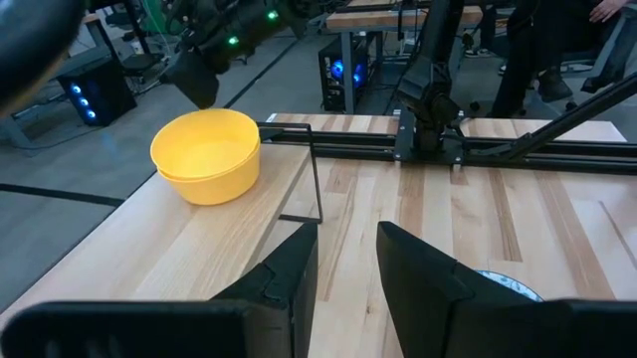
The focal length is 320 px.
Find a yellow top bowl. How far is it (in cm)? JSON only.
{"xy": [206, 142], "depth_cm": 39.0}
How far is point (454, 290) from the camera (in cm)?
6.2
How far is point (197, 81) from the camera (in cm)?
37.0
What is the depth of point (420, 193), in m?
0.558
